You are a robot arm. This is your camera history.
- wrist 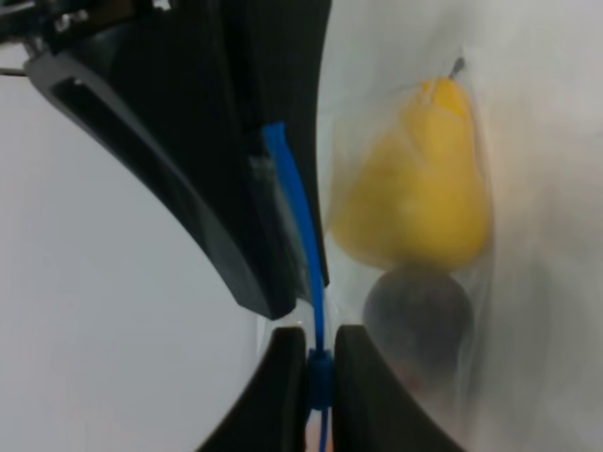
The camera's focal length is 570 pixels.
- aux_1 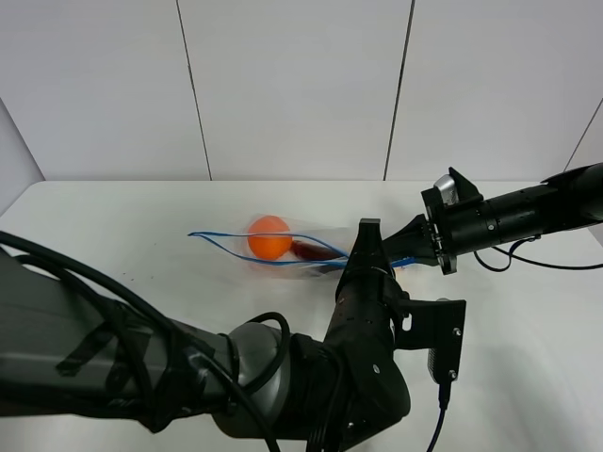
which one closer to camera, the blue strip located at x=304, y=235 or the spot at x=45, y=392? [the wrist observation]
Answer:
The blue strip located at x=304, y=235
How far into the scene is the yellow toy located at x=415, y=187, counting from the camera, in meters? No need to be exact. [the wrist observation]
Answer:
0.22 m
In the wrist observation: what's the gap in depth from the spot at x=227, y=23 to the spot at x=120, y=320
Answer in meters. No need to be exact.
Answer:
0.40 m
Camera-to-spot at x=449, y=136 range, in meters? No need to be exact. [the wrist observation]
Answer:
0.22 m
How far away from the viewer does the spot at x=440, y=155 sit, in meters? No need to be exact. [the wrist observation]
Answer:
0.22 m
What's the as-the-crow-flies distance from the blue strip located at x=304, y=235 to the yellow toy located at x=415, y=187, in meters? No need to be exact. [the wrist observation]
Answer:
0.10 m
